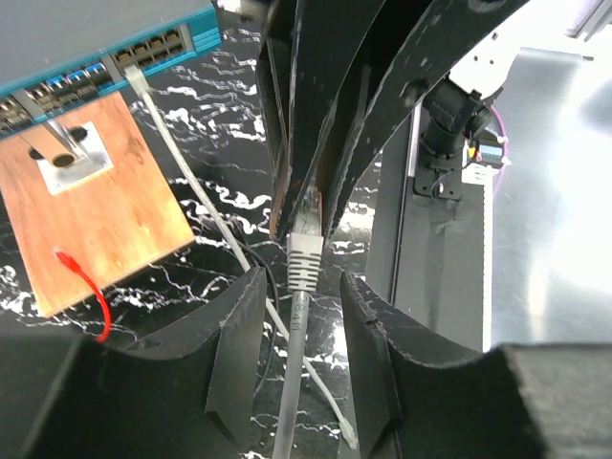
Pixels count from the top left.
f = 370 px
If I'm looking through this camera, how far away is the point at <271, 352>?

479 millimetres.

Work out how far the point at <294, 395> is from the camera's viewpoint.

133 millimetres.

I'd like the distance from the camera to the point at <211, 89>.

652 millimetres.

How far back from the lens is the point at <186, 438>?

63 millimetres.

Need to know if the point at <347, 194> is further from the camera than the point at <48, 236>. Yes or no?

No.

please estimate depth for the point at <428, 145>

582 millimetres.

